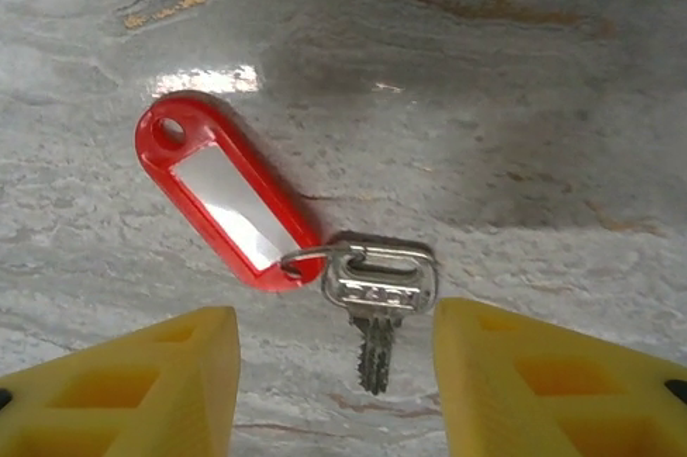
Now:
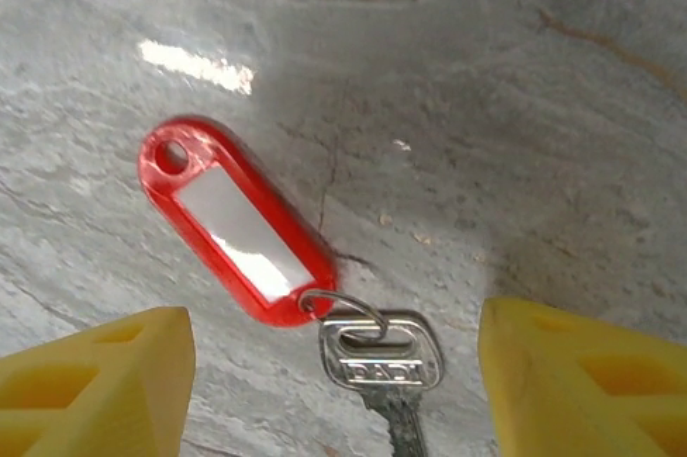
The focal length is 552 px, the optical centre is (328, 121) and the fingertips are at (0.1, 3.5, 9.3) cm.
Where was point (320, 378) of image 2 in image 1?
[296, 338]
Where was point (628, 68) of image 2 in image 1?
out of view
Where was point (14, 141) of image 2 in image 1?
out of view
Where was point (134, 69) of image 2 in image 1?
[31, 133]
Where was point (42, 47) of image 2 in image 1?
out of view
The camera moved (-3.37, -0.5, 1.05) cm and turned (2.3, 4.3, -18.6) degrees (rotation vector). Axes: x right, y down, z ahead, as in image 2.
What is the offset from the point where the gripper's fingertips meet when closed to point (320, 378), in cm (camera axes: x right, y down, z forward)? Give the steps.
In image 1: (296, 338)
Lens distortion: small
With the camera's turn undone = (296, 338) rotated by (-2.3, -4.3, 18.6) degrees = (181, 337)
Parallax in x = 181 − 320 = -139 px
Pixels from centre = 181 − 328 = -147 px
Depth = (focal length × move right − pixels from centre × move ahead) ÷ parallax = (552 × (-3.37) − (-147) × 1.05) ÷ (-139) = (-1860.24 − (-154.35)) ÷ (-139) = -1705.89 ÷ (-139) = 12.3 cm
Right of the camera = (x − centre x) × depth ÷ focal length = (320 − 328) × 12.3 ÷ 552 = -0.2 cm
Down from the camera = (y − centre y) × depth ÷ focal length = (378 − 121) × 12.3 ÷ 552 = 5.7 cm
From the fingertips = (right, down, depth) − fingertips = (-0.2, 5.7, 12.3) − (0.1, 3.5, 9.3) = (-0.3, 2.2, 3.0) cm
Between the fingers? no
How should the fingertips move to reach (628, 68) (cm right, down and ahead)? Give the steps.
In image 1: out of view, so can't triangulate
Estimated depth ≈ 7.7 cm
Right of the camera = (x − centre x) × depth ÷ focal length = (628 − 328) × 7.7 ÷ 552 = 4.2 cm
Down from the camera = (y − centre y) × depth ÷ focal length = (68 − 121) × 7.7 ÷ 552 = -0.7 cm
From the fingertips = (right, down, depth) − fingertips = (4.2, -0.7, 7.7) − (0.1, 3.5, 9.3) = (4.1, -4.2, -1.6) cm
Between the fingers? no
